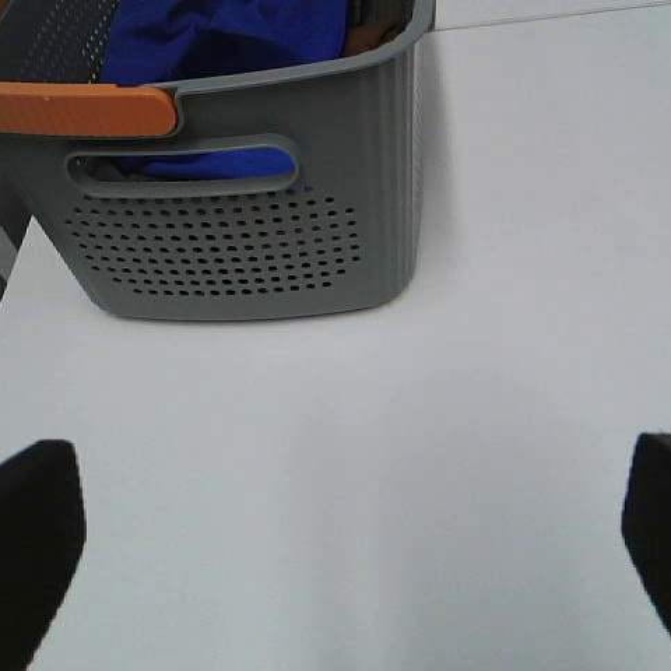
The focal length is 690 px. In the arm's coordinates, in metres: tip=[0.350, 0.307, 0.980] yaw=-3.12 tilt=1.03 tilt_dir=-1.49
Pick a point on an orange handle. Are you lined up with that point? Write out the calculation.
Orange handle: pixel (48, 104)
Going straight down, the gripper lands: below the image
Error right in the image ≈ -0.146 m
Error up in the image ≈ 0.220 m
Image right, in the arm's axes = (cos(yaw), sin(yaw)) = (cos(-3.12), sin(-3.12)) = (-1.000, -0.022)
Image up, in the arm's axes = (-sin(yaw), cos(yaw)) = (0.022, -1.000)
Move = error right × image right + error up × image up = -0.146 × (-1.000, -0.022) + 0.220 × (0.022, -1.000) = (0.151, -0.217) m
New position = tip + move = (0.350, 0.307) + (0.151, -0.217) = (0.501, 0.090) m
Distance to move = √(0.151² + (-0.217)²) = 0.264 m
Lined up (within 0.02 m)? 0.264 ≥ 0.02, so no
